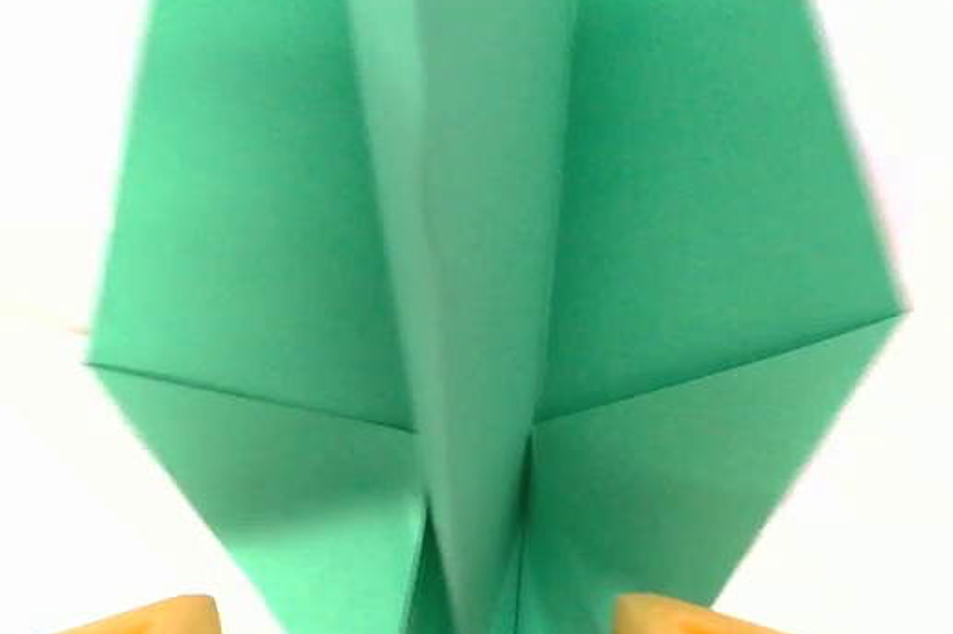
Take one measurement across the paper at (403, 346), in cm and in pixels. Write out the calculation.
Real size ≈ 12.8 cm
Edges: (93, 346), (876, 346)
Size in the image = 876 − 93 = 783 px
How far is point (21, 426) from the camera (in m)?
0.130
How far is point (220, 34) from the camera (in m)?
0.112
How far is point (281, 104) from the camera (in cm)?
11.2
